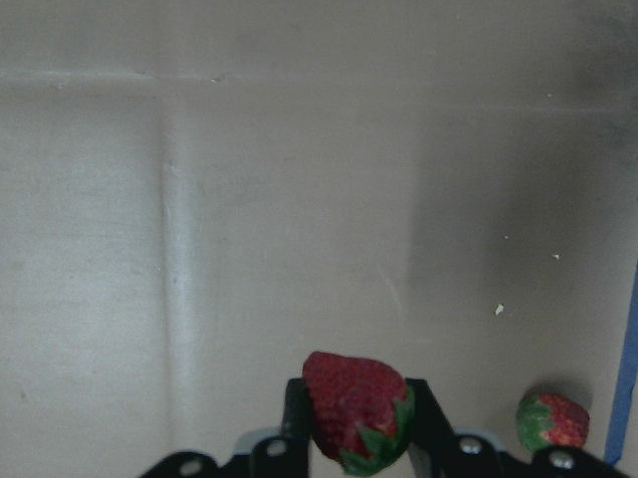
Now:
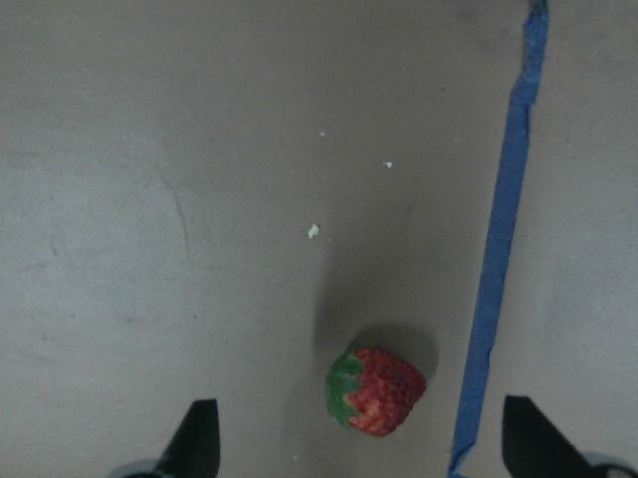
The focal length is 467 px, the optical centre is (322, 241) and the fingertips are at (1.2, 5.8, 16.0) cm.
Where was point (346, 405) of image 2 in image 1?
[543, 440]
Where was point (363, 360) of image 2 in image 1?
[548, 405]
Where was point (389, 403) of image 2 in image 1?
[576, 436]
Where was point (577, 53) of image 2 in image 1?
out of view
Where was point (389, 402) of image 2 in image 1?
[576, 435]
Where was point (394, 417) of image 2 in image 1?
[579, 445]
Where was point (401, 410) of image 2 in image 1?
[583, 440]
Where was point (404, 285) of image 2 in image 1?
[567, 344]
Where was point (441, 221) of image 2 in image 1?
[596, 296]
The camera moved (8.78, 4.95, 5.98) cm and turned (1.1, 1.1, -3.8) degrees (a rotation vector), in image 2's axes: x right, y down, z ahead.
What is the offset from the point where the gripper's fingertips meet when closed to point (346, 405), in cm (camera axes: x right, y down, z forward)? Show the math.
In image 1: (543, 440)
Lens distortion: small
Without the rotation = (543, 440) rotated by (-1.1, -1.1, 3.8) degrees = (520, 463)
Shift in x = 520 - 346 = 174 px
Pixels from centre = 520 - 322 = 198 px
Depth = (focal length × move right - pixels from centre × move ahead) / shift = (467 × 8.78 - 198 × 5.98) / 174 = (4100.26 - 1184.04) / 174 = 2916.22 / 174 = 16.8 cm
Right of the camera = (x - centre x) × depth / focal length = (346 - 322) × 16.8 / 467 = 0.9 cm
Down from the camera = (y - centre y) × depth / focal length = (405 - 241) × 16.8 / 467 = 5.9 cm
From the fingertips = (right, down, depth) - fingertips = (0.9, 5.9, 16.8) - (1.2, 5.8, 16.0) = (-0.3, 0.1, 0.8) cm
Between the fingers? maybe
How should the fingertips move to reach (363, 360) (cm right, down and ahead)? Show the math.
In image 1: (548, 405)
Lens distortion: small
Without the rotation = (548, 405) rotated by (-1.1, -1.1, 3.8) degrees = (527, 428)
Shift in x = 527 - 363 = 164 px
Pixels from centre = 527 - 322 = 205 px
Depth = (focal length × move right - pixels from centre × move ahead) / shift = (467 × 8.78 - 205 × 5.98) / 164 = (4100.26 - 1225.9) / 164 = 2874.36 / 164 = 17.5 cm
Right of the camera = (x - centre x) × depth / focal length = (363 - 322) × 17.5 / 467 = 1.5 cm
Down from the camera = (y - centre y) × depth / focal length = (360 - 241) × 17.5 / 467 = 4.5 cm
From the fingertips = (right, down, depth) - fingertips = (1.5, 4.5, 17.5) - (1.2, 5.8, 16.0) = (0.3, -1.3, 1.5) cm
Between the fingers? no
